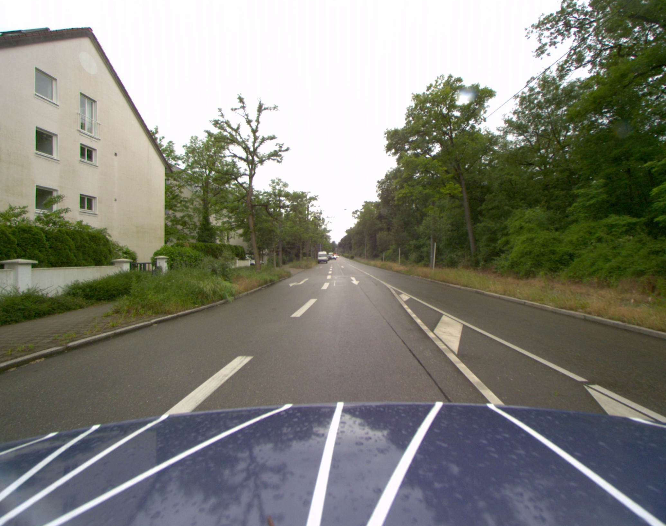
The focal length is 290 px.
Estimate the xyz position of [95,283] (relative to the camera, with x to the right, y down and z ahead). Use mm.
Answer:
(-8108, 688, 10294)

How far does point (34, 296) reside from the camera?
817 cm

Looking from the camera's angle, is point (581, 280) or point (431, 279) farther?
point (431, 279)

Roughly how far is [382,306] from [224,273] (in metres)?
7.49

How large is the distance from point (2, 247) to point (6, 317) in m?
2.34

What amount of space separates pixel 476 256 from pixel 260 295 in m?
22.6

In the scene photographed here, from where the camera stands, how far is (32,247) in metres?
8.92

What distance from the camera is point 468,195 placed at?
34003mm

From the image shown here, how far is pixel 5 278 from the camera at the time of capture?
784 cm

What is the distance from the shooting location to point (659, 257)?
38.1ft

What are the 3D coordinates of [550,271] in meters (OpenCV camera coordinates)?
(12.52, 0.47, 16.44)

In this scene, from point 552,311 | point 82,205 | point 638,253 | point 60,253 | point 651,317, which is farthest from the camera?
point 82,205

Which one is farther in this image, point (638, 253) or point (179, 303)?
point (638, 253)

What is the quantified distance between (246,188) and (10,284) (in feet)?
41.6

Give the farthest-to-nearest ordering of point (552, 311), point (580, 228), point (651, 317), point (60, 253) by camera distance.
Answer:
point (580, 228) → point (60, 253) → point (552, 311) → point (651, 317)

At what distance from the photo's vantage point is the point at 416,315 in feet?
26.0

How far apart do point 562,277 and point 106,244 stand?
20.8m

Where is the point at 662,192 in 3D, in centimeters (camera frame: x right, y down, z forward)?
(1196, -256, 1016)

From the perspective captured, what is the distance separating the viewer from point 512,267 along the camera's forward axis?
18.7 metres

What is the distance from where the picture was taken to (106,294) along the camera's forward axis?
32.6ft

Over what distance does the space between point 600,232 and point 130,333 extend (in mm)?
21023

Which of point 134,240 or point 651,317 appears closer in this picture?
point 651,317

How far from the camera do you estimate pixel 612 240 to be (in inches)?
529
